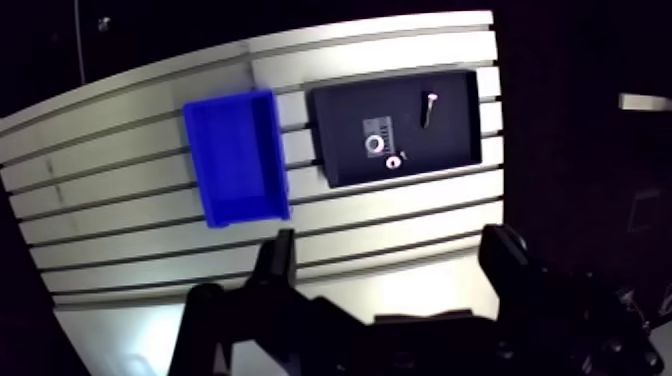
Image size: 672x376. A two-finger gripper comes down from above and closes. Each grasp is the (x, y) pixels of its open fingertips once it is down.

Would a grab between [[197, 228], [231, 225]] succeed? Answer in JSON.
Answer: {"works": false, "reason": "slips"}

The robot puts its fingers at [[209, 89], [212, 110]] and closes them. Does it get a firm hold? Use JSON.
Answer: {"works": true}

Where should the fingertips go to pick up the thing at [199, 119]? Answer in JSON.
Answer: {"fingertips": [[186, 156], [221, 153]]}

